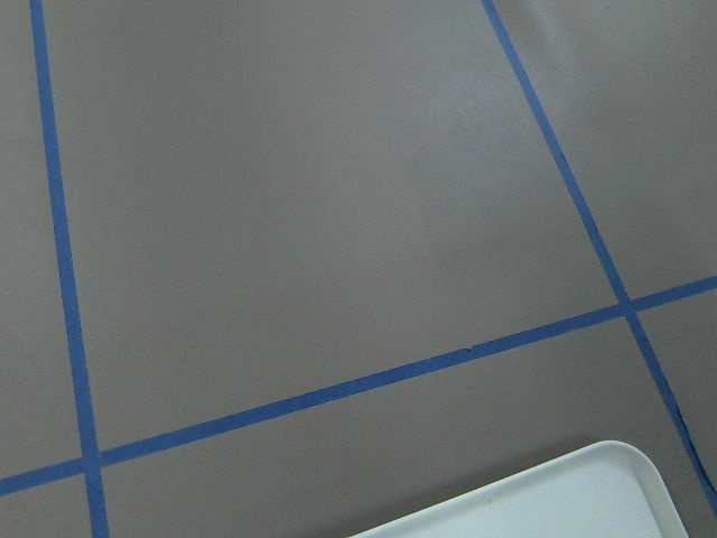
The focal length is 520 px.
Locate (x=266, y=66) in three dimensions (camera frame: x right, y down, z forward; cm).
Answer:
(-8.0, -17.6, 44.7)

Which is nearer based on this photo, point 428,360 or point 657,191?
point 428,360

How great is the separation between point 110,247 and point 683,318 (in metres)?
0.442

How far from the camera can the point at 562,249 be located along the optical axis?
1.369 ft

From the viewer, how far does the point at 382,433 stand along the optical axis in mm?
359

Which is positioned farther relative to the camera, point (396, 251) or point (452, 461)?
point (396, 251)

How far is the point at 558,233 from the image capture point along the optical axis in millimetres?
421

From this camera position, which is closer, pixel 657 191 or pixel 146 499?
pixel 146 499

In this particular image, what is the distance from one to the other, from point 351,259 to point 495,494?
193 mm

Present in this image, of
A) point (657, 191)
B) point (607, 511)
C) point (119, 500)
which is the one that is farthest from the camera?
point (657, 191)

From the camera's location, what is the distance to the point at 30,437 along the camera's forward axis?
1.107 ft

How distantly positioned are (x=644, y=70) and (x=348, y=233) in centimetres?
32.8

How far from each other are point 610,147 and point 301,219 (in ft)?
0.905

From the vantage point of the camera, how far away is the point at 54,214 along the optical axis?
0.387 meters

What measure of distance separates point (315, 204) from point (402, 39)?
183 millimetres

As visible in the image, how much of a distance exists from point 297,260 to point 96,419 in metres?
0.173

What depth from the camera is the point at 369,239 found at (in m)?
0.404

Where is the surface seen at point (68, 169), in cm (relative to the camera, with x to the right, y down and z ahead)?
(-22.3, -7.9, 40.0)

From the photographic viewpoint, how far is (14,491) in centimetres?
32.7

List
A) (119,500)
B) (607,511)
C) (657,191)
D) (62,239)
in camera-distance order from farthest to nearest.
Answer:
1. (657,191)
2. (62,239)
3. (607,511)
4. (119,500)

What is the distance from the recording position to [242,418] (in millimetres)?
354

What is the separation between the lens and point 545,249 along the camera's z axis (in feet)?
1.364

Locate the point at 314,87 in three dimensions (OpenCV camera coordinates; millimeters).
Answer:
(-38, -157, 445)
